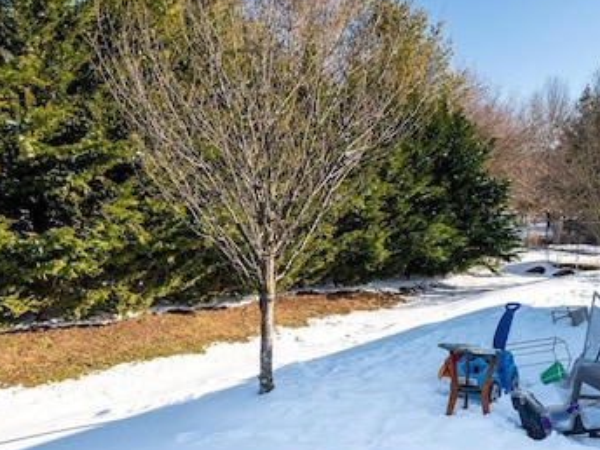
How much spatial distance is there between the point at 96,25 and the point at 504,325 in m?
8.75

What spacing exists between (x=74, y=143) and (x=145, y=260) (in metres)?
2.33

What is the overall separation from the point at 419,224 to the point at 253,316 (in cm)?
586

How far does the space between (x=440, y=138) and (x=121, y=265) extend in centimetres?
931

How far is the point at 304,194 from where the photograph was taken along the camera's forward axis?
19.5 feet

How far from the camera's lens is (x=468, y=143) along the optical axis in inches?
596

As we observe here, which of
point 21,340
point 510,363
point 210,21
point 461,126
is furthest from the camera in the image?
point 461,126

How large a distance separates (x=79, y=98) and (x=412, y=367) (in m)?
7.07

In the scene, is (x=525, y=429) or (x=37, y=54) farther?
(x=37, y=54)

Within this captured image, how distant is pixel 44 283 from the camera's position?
9.20 metres

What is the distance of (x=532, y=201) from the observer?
2543 cm

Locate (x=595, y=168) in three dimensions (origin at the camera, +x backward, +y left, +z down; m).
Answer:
(-16.16, -10.21, -1.97)

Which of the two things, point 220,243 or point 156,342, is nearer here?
point 220,243

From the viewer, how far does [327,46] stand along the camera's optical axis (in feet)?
19.7

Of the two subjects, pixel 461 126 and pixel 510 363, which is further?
pixel 461 126

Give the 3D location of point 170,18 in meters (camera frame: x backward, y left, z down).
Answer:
(-9.44, 2.18, -3.61)

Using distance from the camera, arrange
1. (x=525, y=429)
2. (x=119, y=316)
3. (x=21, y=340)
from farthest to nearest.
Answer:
(x=119, y=316) > (x=21, y=340) > (x=525, y=429)

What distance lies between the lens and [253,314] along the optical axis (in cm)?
1077

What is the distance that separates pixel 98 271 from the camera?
927cm

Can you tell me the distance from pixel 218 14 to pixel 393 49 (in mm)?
2174

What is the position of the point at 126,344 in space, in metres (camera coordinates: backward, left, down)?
(-8.56, 2.66, 1.89)

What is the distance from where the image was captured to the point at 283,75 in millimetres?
5762

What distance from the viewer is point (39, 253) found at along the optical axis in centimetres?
848
